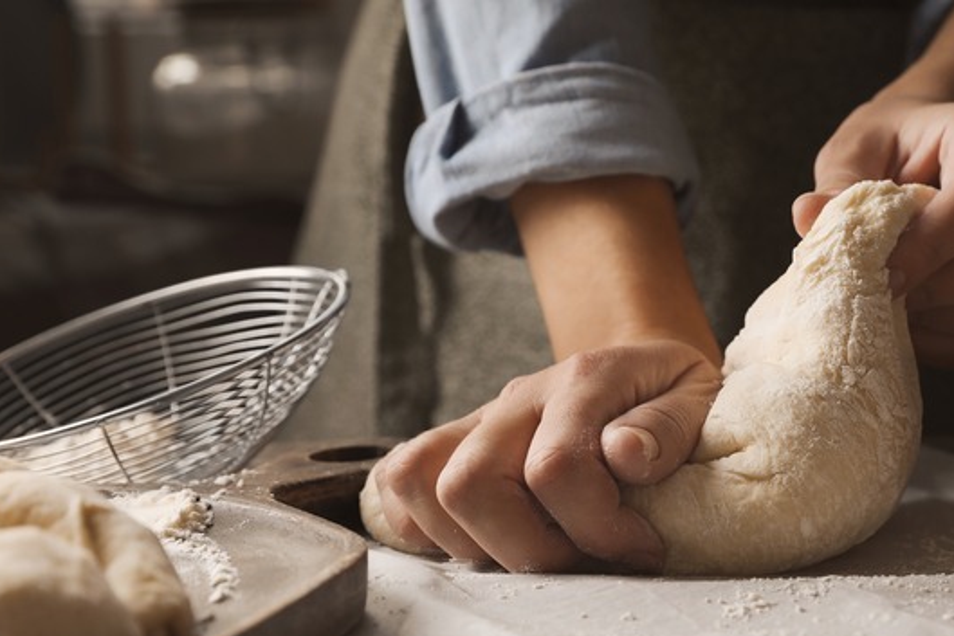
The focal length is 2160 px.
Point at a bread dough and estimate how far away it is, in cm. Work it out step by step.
Pixel: (794, 409)
Opposite edges: (669, 572), (929, 188)
Apparent span = sqrt((929 - 669)^2 + (572 - 188)^2) = 464 px
True span: about 22.8 cm
Distance from the camera = focal length * true span / apparent span = 2160 * 22.8 / 464 = 106.1 cm
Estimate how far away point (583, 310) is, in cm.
122.6
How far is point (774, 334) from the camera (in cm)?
110.7
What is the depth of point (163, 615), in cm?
85.3
